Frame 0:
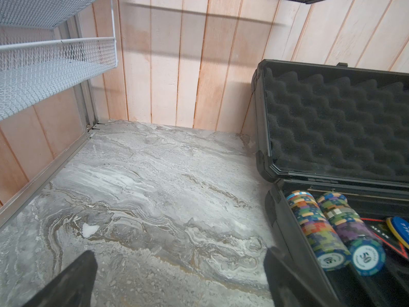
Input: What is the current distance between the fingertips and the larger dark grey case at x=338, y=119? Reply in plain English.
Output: I'd put it at 370 millimeters.
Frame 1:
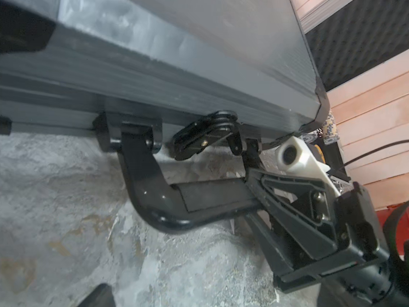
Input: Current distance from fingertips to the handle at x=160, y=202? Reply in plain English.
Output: About 50 millimeters.
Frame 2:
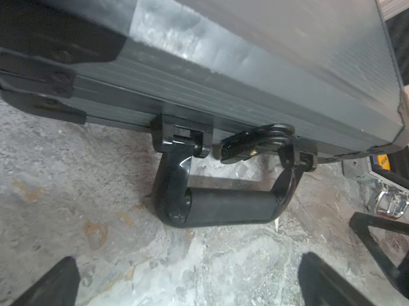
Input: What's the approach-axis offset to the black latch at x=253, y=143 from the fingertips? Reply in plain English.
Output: 73 millimeters along the approach axis.
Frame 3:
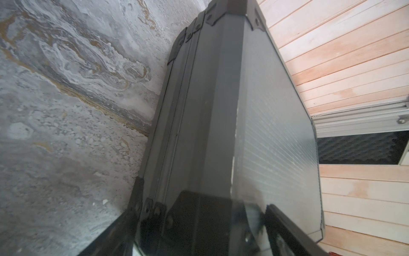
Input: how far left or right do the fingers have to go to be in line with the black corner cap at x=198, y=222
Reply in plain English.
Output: About 1 millimeter to the left.
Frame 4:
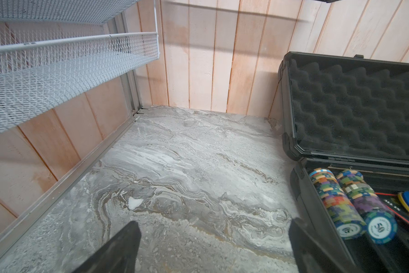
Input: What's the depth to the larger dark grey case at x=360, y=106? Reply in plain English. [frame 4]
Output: Roughly 305 millimeters.
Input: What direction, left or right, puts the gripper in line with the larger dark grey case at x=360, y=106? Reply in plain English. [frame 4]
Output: Confirmed: right.
